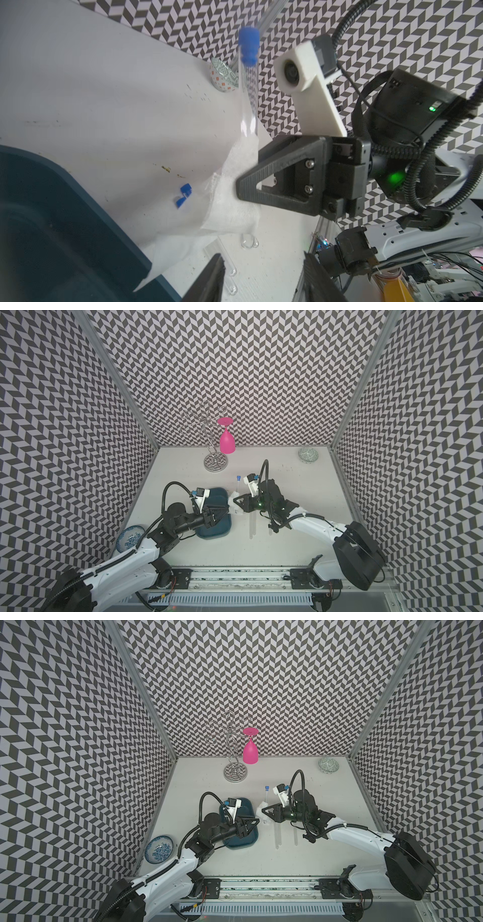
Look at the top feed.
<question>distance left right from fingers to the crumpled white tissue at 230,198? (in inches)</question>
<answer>Probably 0.7 in to the left.</answer>
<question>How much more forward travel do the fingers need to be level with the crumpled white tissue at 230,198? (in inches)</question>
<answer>Still 1.6 in.</answer>
